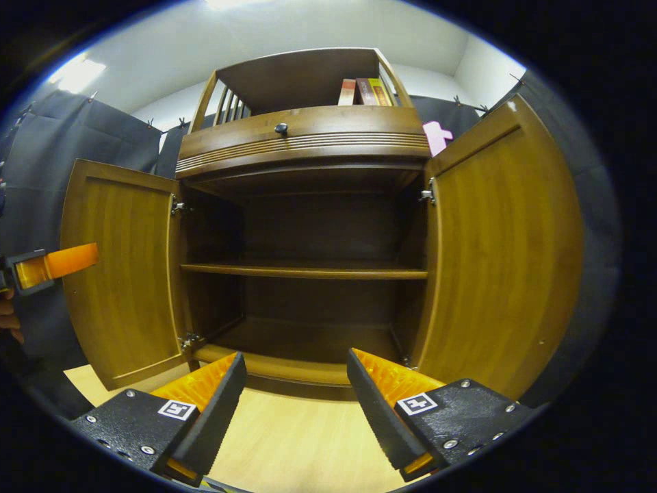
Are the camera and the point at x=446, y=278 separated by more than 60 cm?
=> No.
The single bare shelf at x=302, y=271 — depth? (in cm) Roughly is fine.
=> About 39 cm.
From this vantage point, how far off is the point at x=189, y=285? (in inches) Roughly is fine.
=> About 19 in.
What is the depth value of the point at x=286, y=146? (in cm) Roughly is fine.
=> About 38 cm.
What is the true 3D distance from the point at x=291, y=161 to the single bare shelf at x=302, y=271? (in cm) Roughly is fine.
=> About 24 cm.
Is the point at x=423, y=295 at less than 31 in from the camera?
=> Yes.
